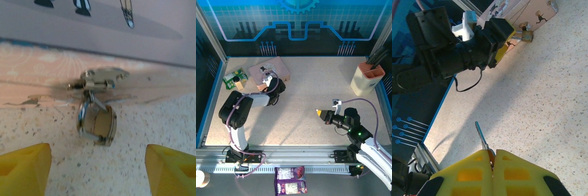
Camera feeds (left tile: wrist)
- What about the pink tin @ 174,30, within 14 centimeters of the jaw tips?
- Yes
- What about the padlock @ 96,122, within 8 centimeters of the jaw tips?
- Yes
